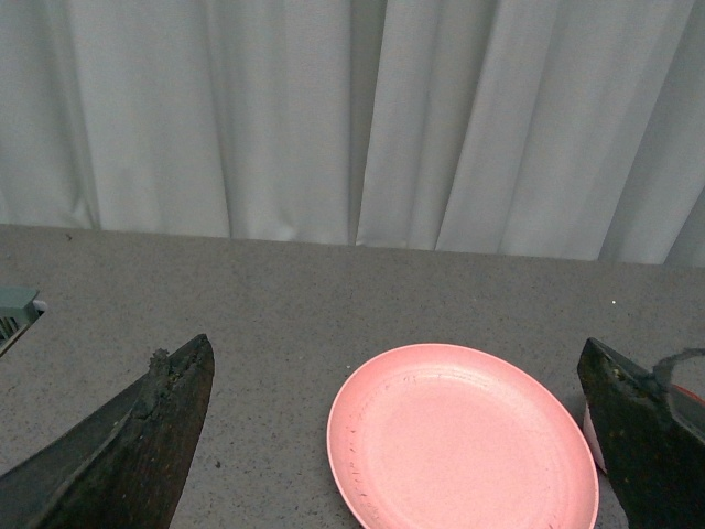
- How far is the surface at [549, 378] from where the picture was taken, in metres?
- The depth is 0.485 m.
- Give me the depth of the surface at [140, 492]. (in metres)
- 0.072 m.
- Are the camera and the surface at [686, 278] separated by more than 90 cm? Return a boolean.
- False
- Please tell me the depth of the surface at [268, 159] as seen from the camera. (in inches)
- Approximately 25.0 in.
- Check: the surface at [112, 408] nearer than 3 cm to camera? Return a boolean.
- False
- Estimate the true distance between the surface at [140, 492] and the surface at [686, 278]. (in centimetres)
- Estimated: 82.8 cm.
